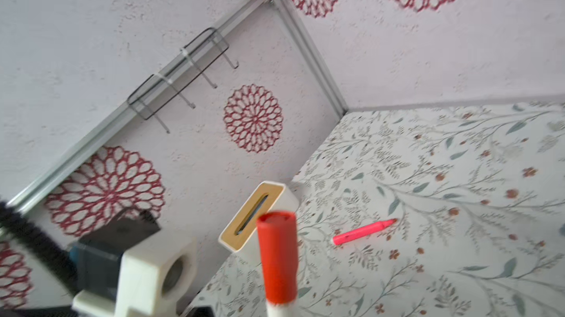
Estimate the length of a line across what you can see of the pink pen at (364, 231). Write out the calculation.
Real size ≈ 11.6 cm
Opposite edges: (333, 242), (397, 220)
Size in pixels = √((397 - 333)² + (242 - 220)²) = 68 px
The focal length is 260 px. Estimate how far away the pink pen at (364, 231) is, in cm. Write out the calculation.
Depth = focal length × real size / size in pixels = 260 × 11.6 / 68 = 44.4 cm
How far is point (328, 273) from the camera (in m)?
0.451
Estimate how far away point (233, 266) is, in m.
0.626
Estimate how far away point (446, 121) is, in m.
0.519
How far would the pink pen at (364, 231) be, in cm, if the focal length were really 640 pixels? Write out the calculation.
Depth = focal length × real size / size in pixels = 640 × 11.6 / 68 = 109.2 cm
